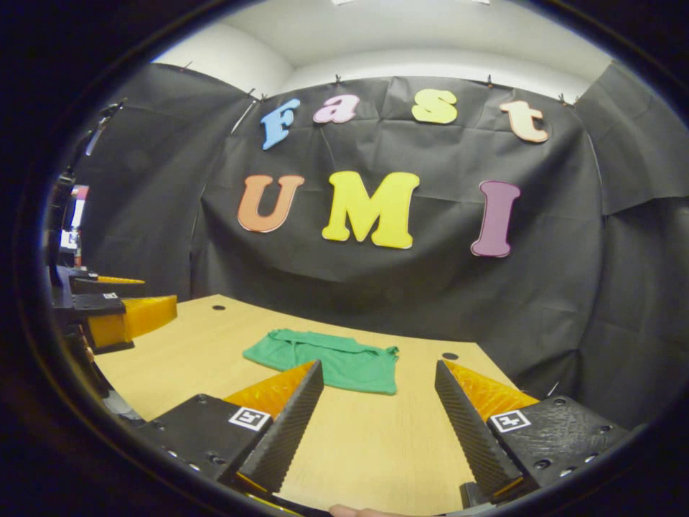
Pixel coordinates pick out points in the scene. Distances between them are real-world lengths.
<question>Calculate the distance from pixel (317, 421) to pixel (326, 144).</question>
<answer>1.074 metres</answer>
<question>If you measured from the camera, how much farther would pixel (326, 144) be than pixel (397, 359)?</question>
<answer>0.313 metres</answer>
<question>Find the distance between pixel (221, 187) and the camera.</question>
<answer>1.020 metres</answer>
